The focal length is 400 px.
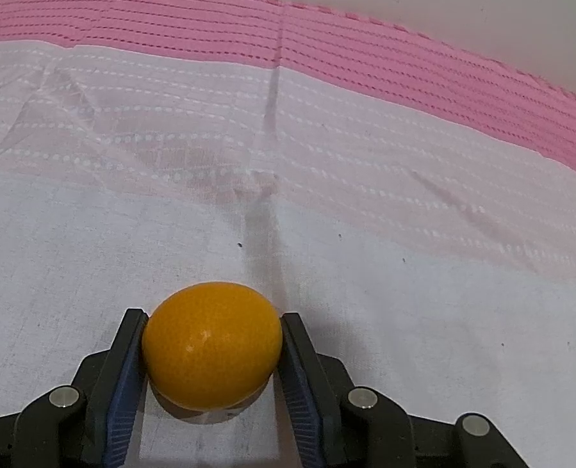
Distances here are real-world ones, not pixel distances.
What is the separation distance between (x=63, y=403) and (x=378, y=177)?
6.76 inches

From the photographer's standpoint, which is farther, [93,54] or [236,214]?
[93,54]

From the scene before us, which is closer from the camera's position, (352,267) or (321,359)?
(321,359)

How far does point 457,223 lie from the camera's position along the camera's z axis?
192mm

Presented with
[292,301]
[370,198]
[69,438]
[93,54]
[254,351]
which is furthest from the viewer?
[93,54]

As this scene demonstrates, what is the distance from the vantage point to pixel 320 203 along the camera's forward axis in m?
0.175

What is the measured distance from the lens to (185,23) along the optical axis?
27.1 centimetres

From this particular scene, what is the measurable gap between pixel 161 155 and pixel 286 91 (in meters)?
0.095

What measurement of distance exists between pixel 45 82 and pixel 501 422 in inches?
11.48

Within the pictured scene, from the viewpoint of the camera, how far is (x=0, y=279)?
11.5 cm

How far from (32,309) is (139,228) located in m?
0.052

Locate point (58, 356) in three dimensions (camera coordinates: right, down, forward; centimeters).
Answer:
(-7.1, 4.1, 10.6)

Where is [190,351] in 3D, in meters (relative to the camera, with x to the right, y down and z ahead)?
(-0.023, 0.029, 0.092)

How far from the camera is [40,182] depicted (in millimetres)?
146

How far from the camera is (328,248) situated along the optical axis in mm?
159

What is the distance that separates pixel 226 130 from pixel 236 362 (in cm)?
12.9

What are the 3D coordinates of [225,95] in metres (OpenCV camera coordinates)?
(-0.034, -0.079, 0.213)

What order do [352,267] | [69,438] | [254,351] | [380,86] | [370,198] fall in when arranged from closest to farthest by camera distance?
1. [69,438]
2. [254,351]
3. [352,267]
4. [370,198]
5. [380,86]

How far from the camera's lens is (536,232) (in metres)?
0.207

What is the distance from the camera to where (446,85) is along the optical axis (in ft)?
0.980

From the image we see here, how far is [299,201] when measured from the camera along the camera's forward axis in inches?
6.62

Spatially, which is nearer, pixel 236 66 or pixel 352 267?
pixel 352 267

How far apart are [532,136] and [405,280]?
236 millimetres
